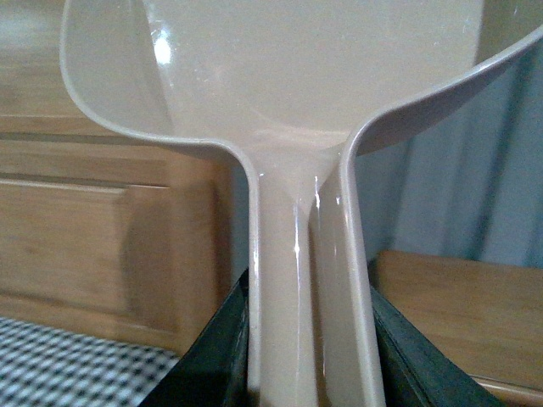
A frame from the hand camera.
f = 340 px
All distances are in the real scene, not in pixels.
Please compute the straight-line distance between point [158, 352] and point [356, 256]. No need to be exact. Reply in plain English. The estimated distance from point [356, 256] to point [158, 352] is 0.45 m.
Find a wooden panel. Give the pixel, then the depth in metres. [86, 238], 0.48 m
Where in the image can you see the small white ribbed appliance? I can't tell, because I don't see any small white ribbed appliance.
